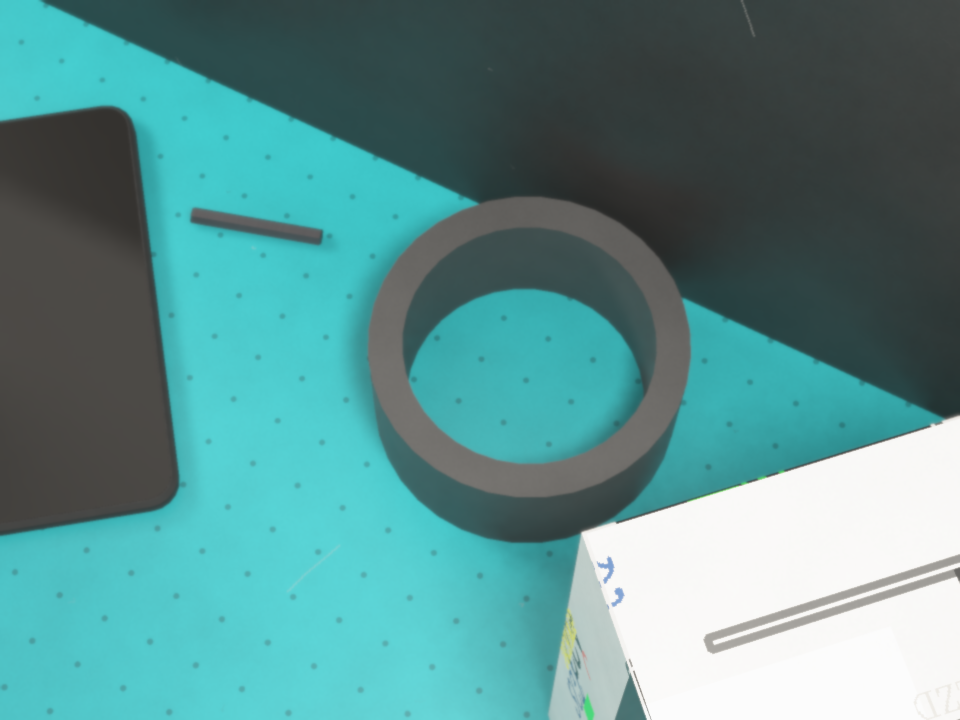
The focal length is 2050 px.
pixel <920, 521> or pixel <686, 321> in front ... pixel <920, 521>
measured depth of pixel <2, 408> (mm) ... 644
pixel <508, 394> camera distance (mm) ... 655
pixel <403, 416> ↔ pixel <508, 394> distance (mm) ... 63
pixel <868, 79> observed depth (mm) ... 502
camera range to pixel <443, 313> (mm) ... 660
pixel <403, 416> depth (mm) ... 601
